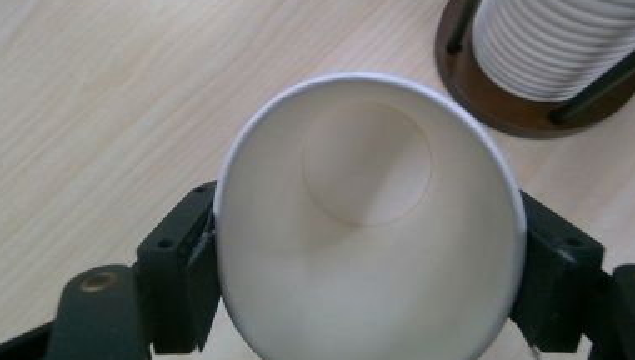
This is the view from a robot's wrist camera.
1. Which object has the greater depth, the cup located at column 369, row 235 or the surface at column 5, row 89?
The surface at column 5, row 89.
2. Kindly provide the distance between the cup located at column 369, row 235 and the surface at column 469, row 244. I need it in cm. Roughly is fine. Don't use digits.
Four centimetres.
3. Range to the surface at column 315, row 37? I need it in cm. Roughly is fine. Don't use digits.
Twenty-two centimetres.
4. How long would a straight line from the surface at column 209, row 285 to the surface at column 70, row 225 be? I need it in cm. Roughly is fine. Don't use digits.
Seventeen centimetres.
